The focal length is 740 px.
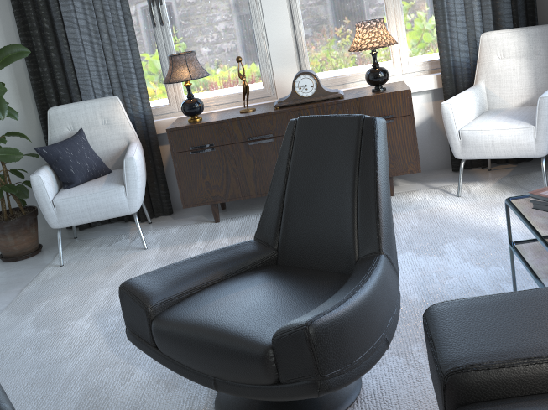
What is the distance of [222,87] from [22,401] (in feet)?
8.31

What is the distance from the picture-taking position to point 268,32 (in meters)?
4.54

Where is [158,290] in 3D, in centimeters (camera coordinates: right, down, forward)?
(-36, 27, 234)

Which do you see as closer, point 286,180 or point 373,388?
point 373,388

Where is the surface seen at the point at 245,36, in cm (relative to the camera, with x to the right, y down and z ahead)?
(-18, -104, 457)

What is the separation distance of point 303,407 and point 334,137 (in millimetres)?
864

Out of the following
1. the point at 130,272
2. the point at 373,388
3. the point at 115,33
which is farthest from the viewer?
the point at 115,33

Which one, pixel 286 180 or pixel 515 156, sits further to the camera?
pixel 515 156

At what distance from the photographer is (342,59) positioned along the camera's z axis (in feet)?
15.0

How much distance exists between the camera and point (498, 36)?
13.8 feet

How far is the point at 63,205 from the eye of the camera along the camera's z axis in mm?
4052

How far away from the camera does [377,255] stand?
227 centimetres

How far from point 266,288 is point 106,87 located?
2.61 metres

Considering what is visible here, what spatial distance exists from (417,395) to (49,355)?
5.06 ft

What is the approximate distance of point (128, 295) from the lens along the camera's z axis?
2325mm

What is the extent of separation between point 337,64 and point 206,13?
87 cm

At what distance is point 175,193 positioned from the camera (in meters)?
4.86

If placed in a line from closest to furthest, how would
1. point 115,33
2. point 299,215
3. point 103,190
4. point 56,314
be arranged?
point 299,215 < point 56,314 < point 103,190 < point 115,33

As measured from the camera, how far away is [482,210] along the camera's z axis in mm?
3789

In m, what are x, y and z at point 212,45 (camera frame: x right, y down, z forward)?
(-0.38, -0.99, 4.60)

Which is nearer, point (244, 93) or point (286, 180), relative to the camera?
point (286, 180)

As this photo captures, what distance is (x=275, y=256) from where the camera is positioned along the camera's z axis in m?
2.58

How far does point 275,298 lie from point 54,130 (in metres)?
2.69
